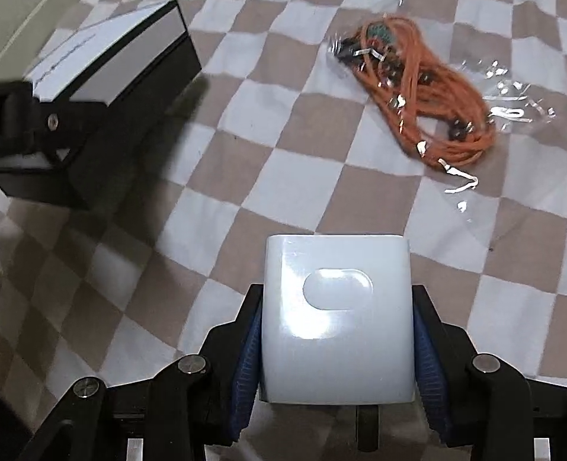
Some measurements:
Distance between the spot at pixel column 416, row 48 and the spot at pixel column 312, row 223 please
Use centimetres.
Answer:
That's roughly 11 centimetres.
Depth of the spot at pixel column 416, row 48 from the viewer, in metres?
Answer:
0.17 metres or so.
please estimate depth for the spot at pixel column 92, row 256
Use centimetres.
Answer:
Somewhere near 19 centimetres.
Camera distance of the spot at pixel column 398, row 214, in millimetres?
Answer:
152 millimetres from the camera.
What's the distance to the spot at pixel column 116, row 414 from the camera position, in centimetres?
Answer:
It's 7 centimetres away.
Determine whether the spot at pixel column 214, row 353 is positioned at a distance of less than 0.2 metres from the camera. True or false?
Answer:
true
